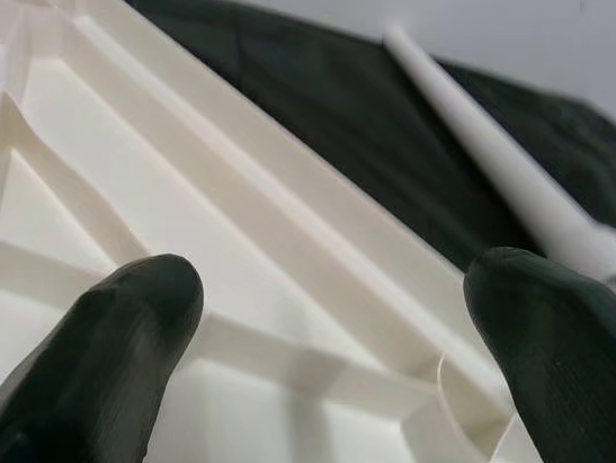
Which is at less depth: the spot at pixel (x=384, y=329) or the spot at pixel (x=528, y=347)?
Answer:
The nearer one is the spot at pixel (x=528, y=347).
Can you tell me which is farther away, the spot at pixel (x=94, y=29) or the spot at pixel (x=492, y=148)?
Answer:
The spot at pixel (x=492, y=148), by depth.
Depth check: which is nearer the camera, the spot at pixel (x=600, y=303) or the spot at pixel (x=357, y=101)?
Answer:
The spot at pixel (x=600, y=303) is nearer the lens.
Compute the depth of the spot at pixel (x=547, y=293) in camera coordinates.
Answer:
Estimated at 74 millimetres.
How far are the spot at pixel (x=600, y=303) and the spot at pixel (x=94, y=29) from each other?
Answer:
Close to 329 millimetres.
